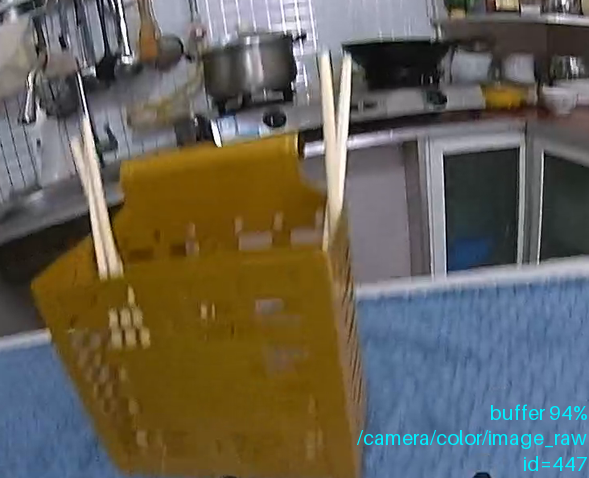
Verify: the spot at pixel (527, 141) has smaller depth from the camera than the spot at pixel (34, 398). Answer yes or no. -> No.
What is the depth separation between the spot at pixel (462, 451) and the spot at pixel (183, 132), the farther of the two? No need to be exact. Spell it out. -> One hundred twenty-eight centimetres.
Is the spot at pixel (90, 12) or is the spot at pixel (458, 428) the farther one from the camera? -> The spot at pixel (90, 12).
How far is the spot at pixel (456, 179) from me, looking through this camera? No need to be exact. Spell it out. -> One hundred twenty-three centimetres.
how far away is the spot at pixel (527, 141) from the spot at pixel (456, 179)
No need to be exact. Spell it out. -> Twenty-three centimetres.
